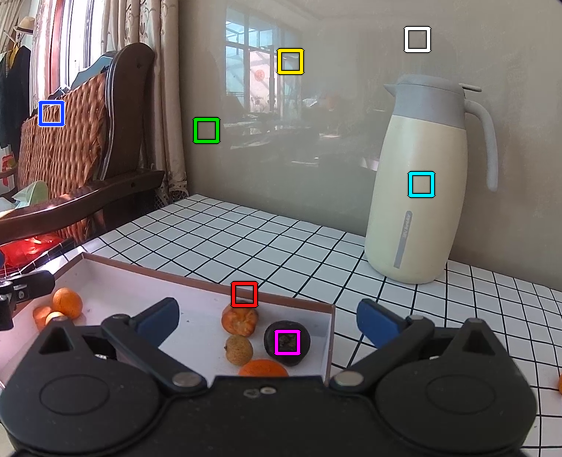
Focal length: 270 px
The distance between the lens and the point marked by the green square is 61 cm.
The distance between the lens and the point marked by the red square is 26 cm.
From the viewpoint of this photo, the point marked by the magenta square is 23 cm away.
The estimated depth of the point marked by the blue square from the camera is 75 cm.
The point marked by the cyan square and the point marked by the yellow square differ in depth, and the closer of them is the point marked by the cyan square.
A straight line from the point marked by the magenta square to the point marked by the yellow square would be 47 cm long.
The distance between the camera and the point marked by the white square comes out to 33 cm.
